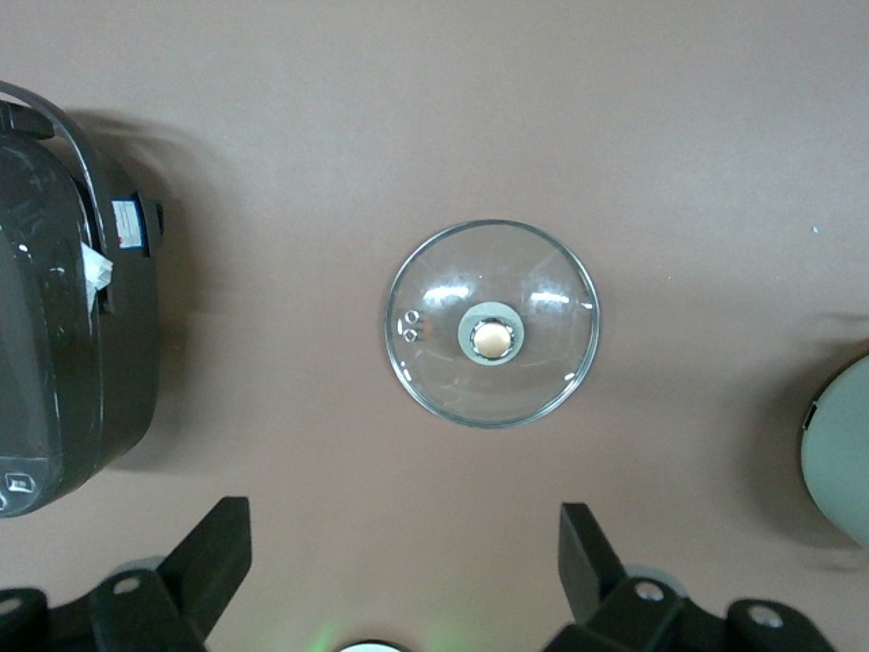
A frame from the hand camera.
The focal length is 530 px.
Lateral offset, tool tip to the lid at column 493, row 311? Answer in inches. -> 2.6 inches right
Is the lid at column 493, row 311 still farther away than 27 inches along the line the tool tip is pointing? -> no
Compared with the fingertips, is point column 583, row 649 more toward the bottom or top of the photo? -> bottom
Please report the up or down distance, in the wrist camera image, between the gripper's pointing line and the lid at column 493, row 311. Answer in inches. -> 1.9 inches up
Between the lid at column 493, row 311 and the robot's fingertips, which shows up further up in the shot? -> the lid at column 493, row 311
